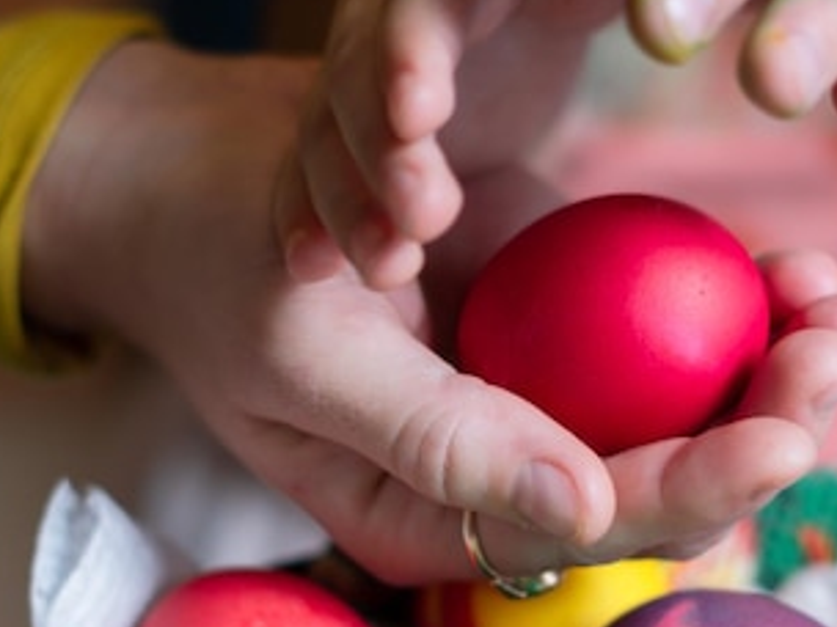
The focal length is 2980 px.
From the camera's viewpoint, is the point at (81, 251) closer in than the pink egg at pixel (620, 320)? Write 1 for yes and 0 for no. 0
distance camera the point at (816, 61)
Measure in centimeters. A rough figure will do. Approximately 48 centimetres
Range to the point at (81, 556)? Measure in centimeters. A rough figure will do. Approximately 56 centimetres
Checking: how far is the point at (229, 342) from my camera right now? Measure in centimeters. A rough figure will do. Approximately 56 centimetres
